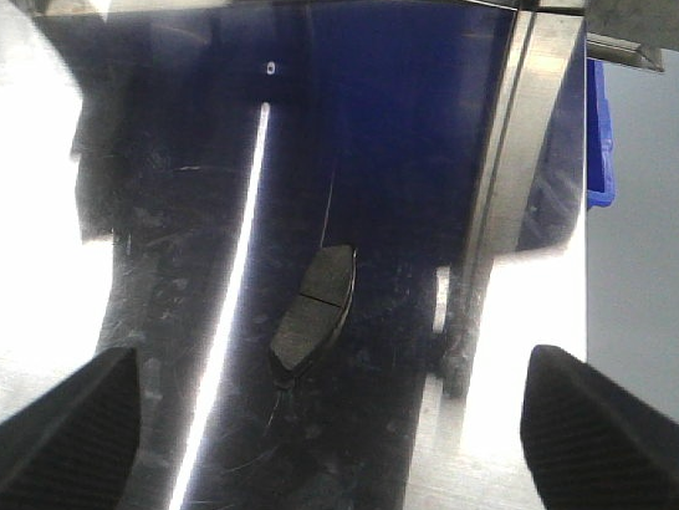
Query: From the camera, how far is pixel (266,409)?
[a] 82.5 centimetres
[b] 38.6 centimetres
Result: b
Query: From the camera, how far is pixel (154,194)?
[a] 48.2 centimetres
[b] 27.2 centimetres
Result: a
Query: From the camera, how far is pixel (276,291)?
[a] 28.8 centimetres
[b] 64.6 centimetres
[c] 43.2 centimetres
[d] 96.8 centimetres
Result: c
